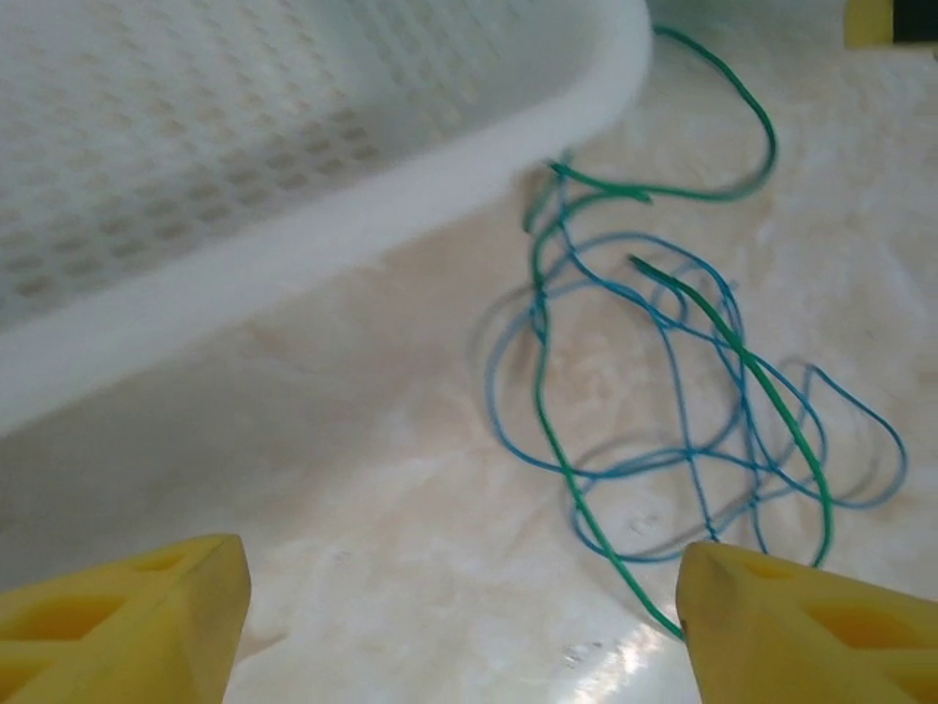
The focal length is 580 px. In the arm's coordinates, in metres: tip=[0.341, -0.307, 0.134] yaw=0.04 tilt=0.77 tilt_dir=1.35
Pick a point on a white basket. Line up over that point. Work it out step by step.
White basket: pixel (207, 154)
Going straight down, the gripper lands at: (383, 544)
Error right in the image: about -0.072 m
Error up in the image: about 0.140 m
Image right, in the arm's axes = (cos(yaw), sin(yaw)) = (cos(0.04), sin(0.04)) = (0.999, 0.040)
Image up, in the arm's axes = (-sin(yaw), cos(yaw)) = (-0.040, 0.999)
Move = error right * image right + error up * image up = -0.072 * (0.999, 0.040) + 0.140 * (-0.040, 0.999) = (-0.078, 0.137) m
New position = tip + move = (0.341, -0.307) + (-0.078, 0.137) = (0.263, -0.170) m
Length of the move = sqrt((-0.078)^2 + 0.137^2) = 0.158 m
Lined up to begin with (within 0.02 m)? 0.158 >= 0.02, so no
